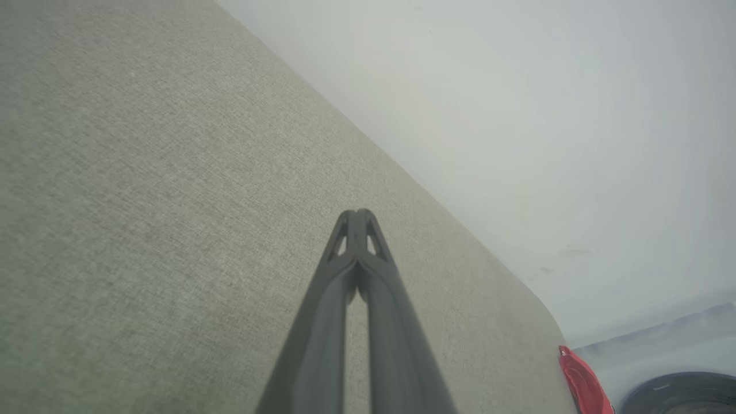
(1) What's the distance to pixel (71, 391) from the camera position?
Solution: The camera is 11.2 centimeters from pixel (71, 391).
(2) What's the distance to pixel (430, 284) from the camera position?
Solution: The camera is 32.3 centimeters from pixel (430, 284).
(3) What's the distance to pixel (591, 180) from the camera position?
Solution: The camera is 67.4 centimeters from pixel (591, 180).
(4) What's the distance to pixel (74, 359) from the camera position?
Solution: The camera is 11.7 centimeters from pixel (74, 359).
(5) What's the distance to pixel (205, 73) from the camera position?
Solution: The camera is 26.4 centimeters from pixel (205, 73).
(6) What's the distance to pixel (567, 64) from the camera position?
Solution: The camera is 53.7 centimeters from pixel (567, 64).
